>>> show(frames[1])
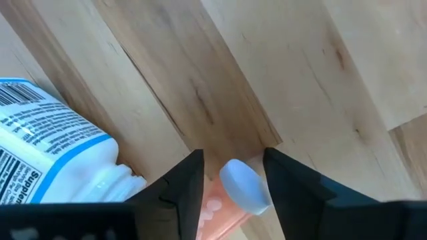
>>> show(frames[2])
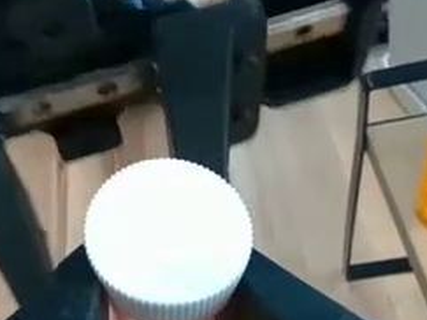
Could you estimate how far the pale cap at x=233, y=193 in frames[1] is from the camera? approximately 10.3 centimeters
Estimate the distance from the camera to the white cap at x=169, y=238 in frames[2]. approximately 8.9 centimeters
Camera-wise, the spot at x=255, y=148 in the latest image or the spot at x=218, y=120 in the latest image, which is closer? the spot at x=218, y=120 in the latest image
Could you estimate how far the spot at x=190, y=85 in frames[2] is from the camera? approximately 15.1 centimeters
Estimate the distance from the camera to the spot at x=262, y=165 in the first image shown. approximately 11.4 centimeters
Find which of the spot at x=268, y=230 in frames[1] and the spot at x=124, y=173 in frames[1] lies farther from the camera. the spot at x=268, y=230 in frames[1]
